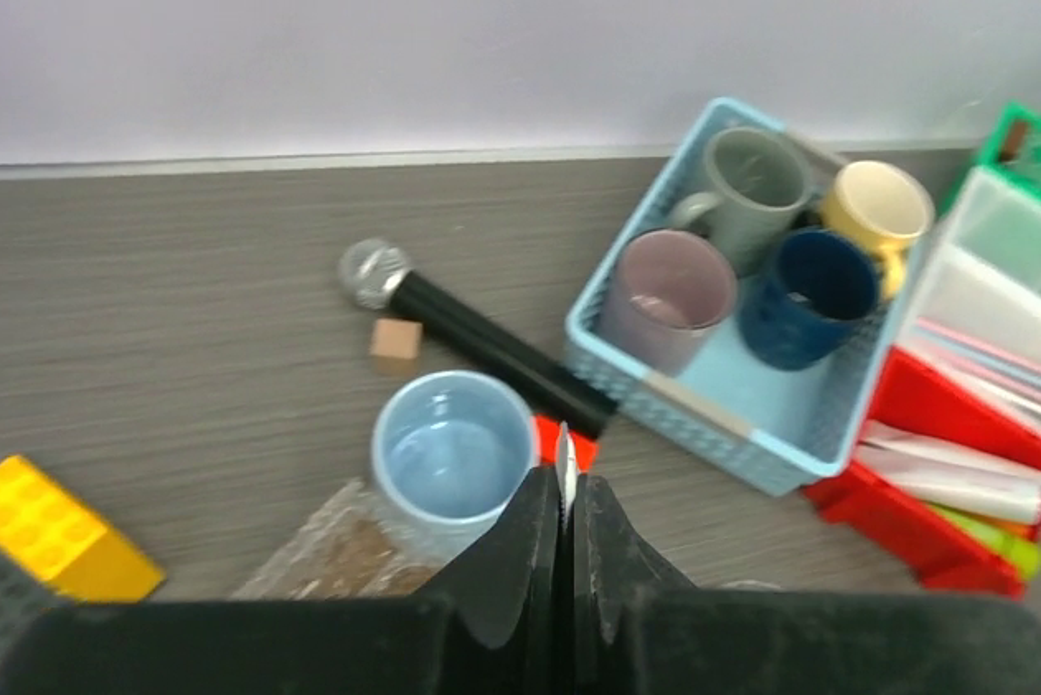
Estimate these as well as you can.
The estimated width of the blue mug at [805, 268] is 7.8 cm.
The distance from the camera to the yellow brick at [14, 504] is 34.2 cm.
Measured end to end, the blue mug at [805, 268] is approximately 11.5 cm.
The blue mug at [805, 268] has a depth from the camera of 57.6 cm.
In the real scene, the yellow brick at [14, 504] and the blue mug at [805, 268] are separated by 53.8 cm, point to point.
